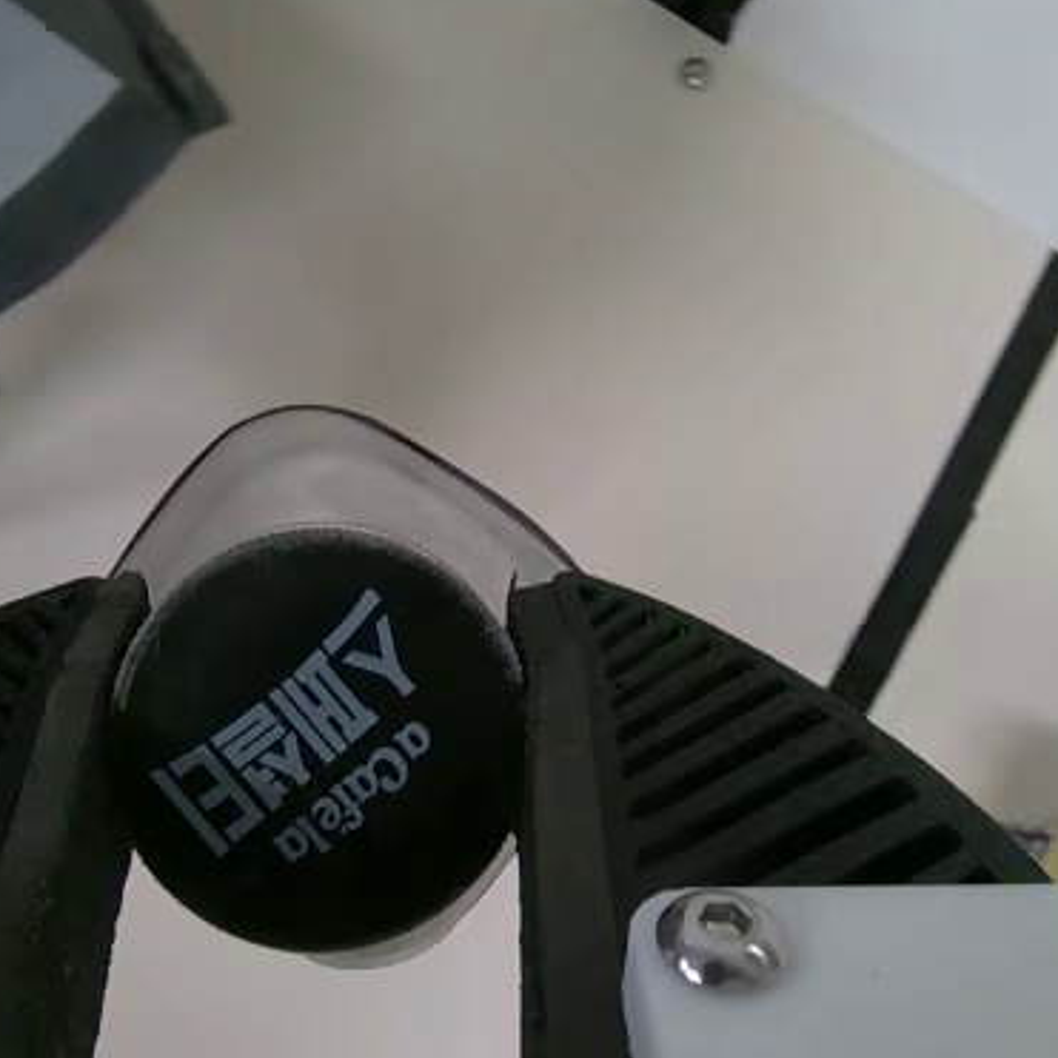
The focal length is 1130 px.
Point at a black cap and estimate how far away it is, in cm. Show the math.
Pixel: (317, 720)
Endpoints: (315, 531), (315, 951)
Span in pixels = 951 - 531 = 420 px
Physical span ≈ 3.7 cm
Depth = focal length * physical span / span in pixels = 1130 * 3.7 / 420 = 10.0 cm
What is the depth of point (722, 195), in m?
0.437
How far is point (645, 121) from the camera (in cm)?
44.0
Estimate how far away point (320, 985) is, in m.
0.366
